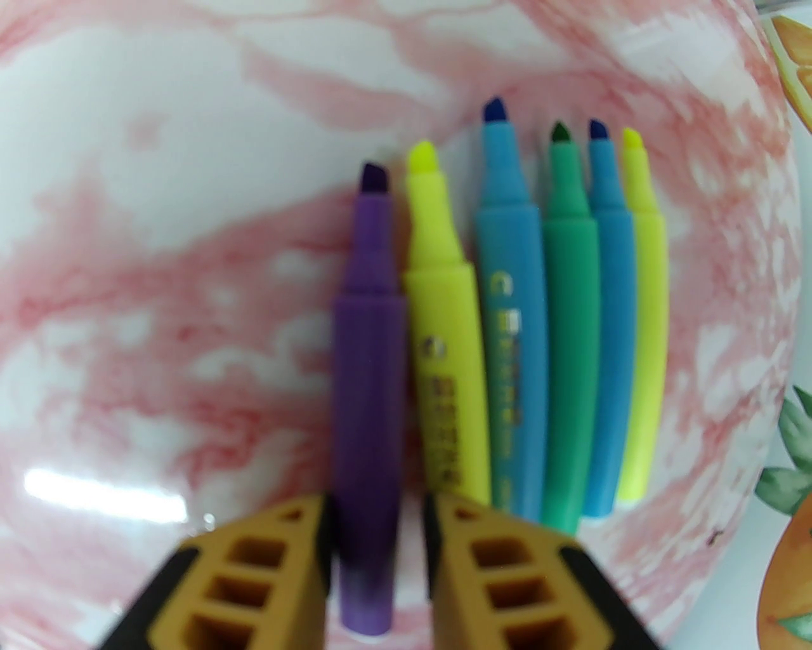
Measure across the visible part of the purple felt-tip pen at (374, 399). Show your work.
Real size ≈ 1.4 cm
Endpoints: (333, 399), (404, 400)
Size in pixels = √((404 − 333)² + (400 − 399)²) = 71 px
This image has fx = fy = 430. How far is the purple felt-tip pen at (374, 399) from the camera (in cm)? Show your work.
Depth = focal length × real size / size in pixels = 430 × 1.4 / 71 = 8.5 cm
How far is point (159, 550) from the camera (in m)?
0.084
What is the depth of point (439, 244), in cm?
8.2
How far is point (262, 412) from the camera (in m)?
0.088
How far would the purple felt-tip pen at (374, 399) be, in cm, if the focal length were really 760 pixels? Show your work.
Depth = focal length × real size / size in pixels = 760 × 1.4 / 71 = 15.0 cm
